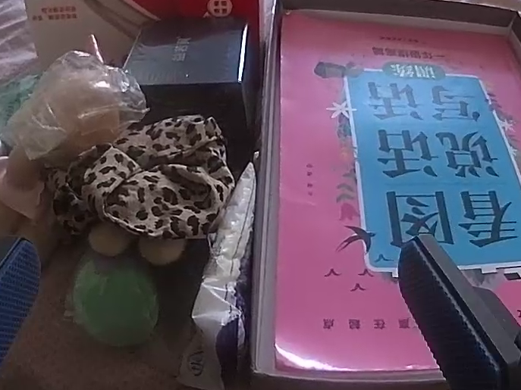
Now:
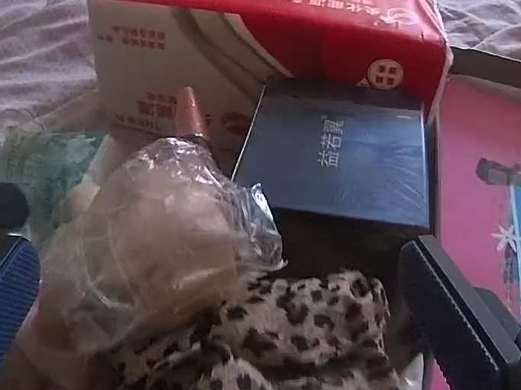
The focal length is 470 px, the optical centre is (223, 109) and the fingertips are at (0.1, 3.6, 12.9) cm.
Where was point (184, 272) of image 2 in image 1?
[85, 109]
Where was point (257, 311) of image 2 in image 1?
[133, 138]
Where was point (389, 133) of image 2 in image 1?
[221, 38]
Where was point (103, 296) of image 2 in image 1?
[41, 124]
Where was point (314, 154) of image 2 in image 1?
[170, 56]
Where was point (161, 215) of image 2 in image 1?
[70, 82]
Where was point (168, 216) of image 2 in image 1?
[74, 81]
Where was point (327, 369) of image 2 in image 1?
[176, 160]
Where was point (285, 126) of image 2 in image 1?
[152, 46]
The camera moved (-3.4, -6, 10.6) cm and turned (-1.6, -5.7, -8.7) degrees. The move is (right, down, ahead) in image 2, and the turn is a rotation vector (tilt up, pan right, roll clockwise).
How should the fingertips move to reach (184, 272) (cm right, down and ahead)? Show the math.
In image 1: (85, 109)
Lens distortion: small
Without the rotation = (85, 109) rotated by (1.6, 5.7, 8.7) degrees = (137, 79)
Shift in y = 79 - 272 = -193 px
Pixels from centre = 79 - 109 = -30 px
Depth = (focal length · move down - pixels from centre · move ahead) / shift = (470 · (-6) - (-30) · 10.6) / (-193) = (-2820 - (-318)) / (-193) = -2502 / (-193) = 13.0 cm
Right of the camera ≈ -1.1 cm
Down from the camera ≈ 4.7 cm
From the fingertips = (right, down, depth) - fingertips = (-1.1, 4.7, 13.0) - (0.1, 3.6, 12.9) = (-1.2, 1.1, 0.1) cm
If I closed now, would that point be between the fingertips? maybe
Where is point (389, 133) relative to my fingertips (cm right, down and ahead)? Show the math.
In image 1: (221, 38)
Lens distortion: too large to triangulate
Depth ≈ 18.3 cm
Right of the camera ≈ 6.8 cm
Down from the camera ≈ 1.0 cm
From the fingertips = (right, down, depth) - fingertips = (6.8, 1.0, 18.3) - (0.1, 3.6, 12.9) = (6.7, -2.6, 5.4) cm
If I closed now, would that point be between the fingertips? no
